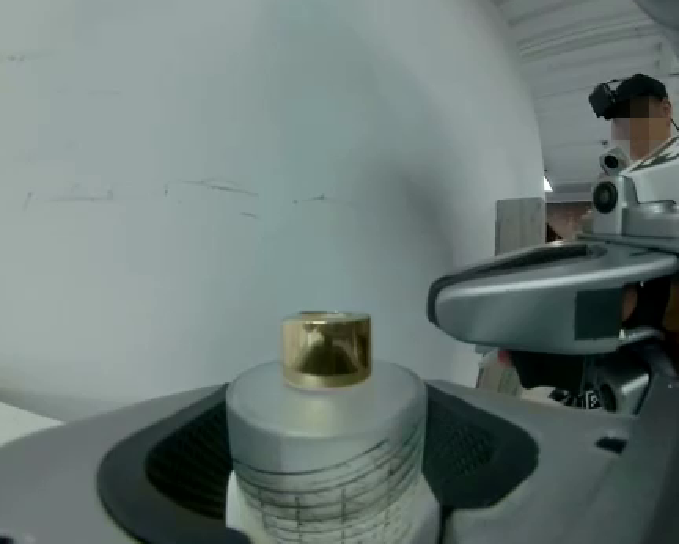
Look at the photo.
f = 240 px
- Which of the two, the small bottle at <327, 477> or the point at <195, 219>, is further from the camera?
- The point at <195, 219>
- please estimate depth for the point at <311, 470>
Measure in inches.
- About 2.9 in
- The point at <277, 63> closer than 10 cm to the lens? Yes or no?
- No
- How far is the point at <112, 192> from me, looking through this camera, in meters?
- About 0.150 m
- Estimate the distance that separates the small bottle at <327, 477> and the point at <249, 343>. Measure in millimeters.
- About 177 mm
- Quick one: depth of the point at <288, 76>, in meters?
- About 0.236 m
